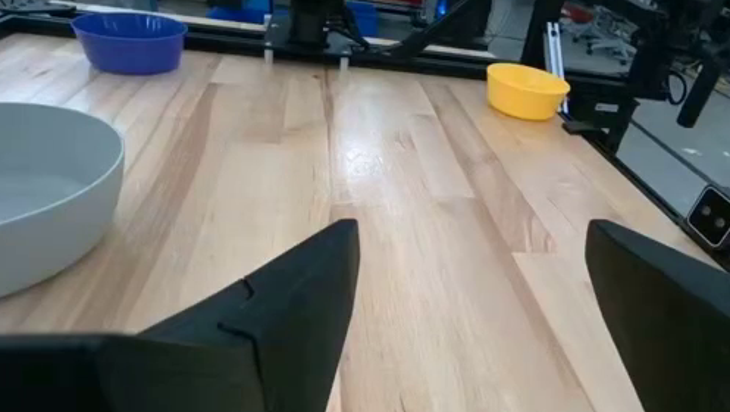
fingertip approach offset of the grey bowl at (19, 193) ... 0.209 m.
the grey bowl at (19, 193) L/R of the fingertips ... Left.
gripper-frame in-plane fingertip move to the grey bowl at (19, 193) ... Left 0.305 m / down 0.079 m.
